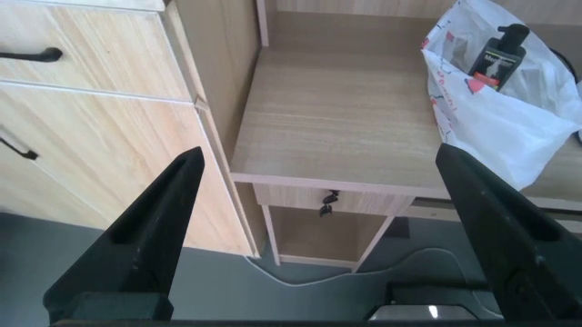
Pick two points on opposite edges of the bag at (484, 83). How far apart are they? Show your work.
Actual size ≈ 26.1 cm
Endpoints: (429, 33), (558, 149)
Apparent size = √((558 − 429)² + (149 − 33)²) = 173 px
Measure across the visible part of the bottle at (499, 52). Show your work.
Actual size ≈ 5.8 cm
Endpoints: (487, 44), (518, 64)
Apparent size = √((518 − 487)² + (64 − 44)²) = 37 px
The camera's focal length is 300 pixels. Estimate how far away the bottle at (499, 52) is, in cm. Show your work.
Distance from the camera = focal length × actual size / apparent size = 300 × 5.8 / 37 = 47.0 cm
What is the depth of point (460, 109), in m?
0.464
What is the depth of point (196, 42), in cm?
37.6
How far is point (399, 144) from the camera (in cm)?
50.0
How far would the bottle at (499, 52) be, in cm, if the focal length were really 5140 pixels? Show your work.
Distance from the camera = focal length × actual size / apparent size = 5140 × 5.8 / 37 = 805.7 cm
